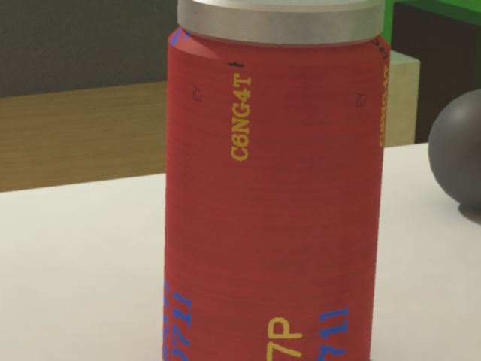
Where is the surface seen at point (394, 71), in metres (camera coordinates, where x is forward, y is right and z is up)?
(2.600, 0.292, 0.206)

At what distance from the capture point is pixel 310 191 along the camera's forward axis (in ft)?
1.594

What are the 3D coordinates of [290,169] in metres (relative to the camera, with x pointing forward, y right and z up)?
(0.482, 0.018, 0.004)

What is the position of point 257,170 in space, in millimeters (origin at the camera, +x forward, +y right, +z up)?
(482, 6, 4)

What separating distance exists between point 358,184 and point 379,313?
0.420ft

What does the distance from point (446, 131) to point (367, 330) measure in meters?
0.232

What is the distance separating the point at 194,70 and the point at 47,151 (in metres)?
3.167

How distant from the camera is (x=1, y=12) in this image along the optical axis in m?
4.084

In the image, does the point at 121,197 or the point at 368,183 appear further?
the point at 121,197

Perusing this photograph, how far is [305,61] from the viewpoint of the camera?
47.3 cm

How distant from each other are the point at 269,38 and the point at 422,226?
0.280 m

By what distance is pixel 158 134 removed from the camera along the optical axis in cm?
381.7

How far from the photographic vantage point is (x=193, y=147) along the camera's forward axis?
19.41 inches

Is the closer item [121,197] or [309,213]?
[309,213]

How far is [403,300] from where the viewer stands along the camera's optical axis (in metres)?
0.626

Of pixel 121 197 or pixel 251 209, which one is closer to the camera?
pixel 251 209

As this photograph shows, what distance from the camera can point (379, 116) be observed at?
500 mm

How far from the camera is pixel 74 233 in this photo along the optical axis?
69.8cm

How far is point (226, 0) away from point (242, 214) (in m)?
0.076

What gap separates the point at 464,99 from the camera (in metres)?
0.740
